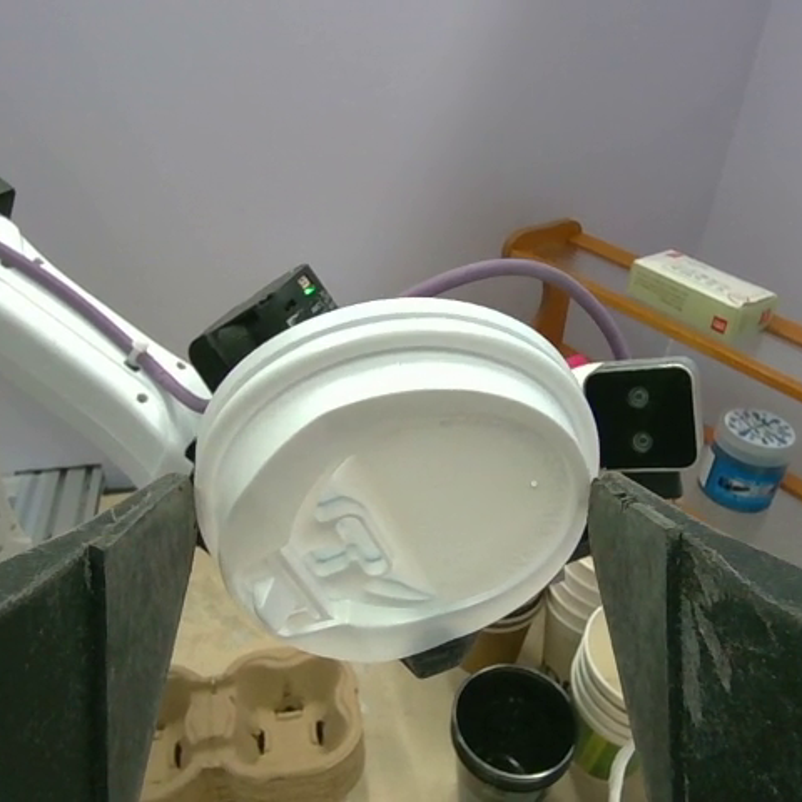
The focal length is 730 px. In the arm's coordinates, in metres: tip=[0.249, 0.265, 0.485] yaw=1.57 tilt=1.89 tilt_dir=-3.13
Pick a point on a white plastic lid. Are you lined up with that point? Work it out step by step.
White plastic lid: pixel (398, 450)
Spot straight below the gripper: (391, 486)
Error right in the picture ≈ 0.001 m
Error up in the picture ≈ -0.004 m
Picture right, in the arm's axes = (cos(yaw), sin(yaw)) = (cos(1.57), sin(1.57)) = (0.001, 1.000)
Picture up, in the arm's axes = (-sin(yaw), cos(yaw)) = (-1.000, 0.001)
Move = error right × picture right + error up × picture up = 0.001 × (0.001, 1.000) + (-0.004) × (-1.000, 0.001) = (0.004, 0.001) m
Target = tip + move = (0.249, 0.265) + (0.004, 0.001) = (0.253, 0.266) m
Length of the move = √(0.004² + 0.001²) = 0.004 m
Lined up (within 0.02 m)? 0.004 < 0.02, so yes
